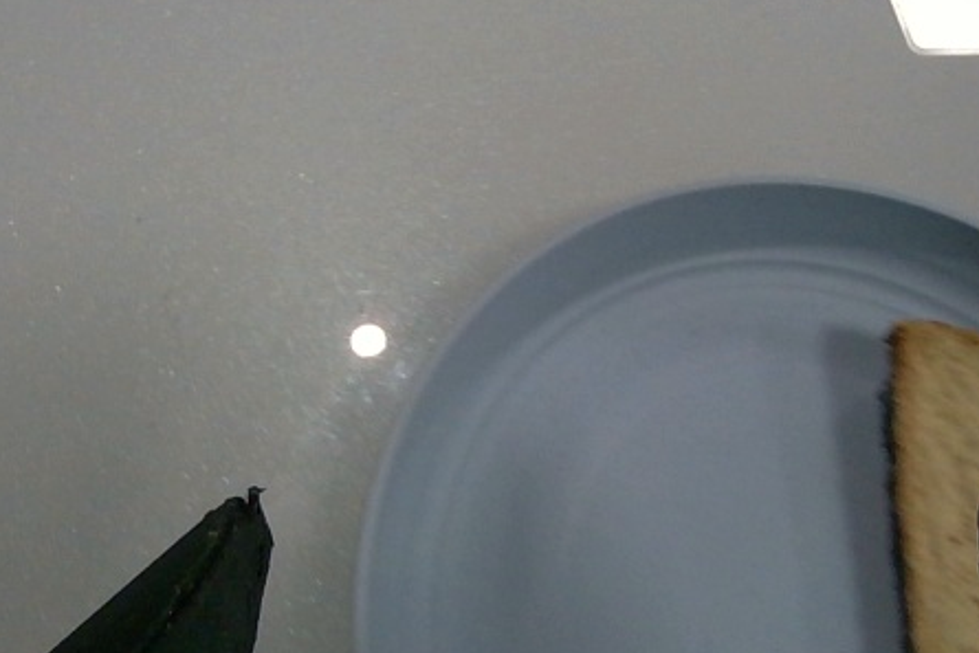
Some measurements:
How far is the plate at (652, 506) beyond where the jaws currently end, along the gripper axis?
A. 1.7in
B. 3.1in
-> B. 3.1in
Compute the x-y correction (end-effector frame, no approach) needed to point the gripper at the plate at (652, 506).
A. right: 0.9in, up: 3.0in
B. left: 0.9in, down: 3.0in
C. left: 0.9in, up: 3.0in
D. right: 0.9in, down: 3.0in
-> D. right: 0.9in, down: 3.0in
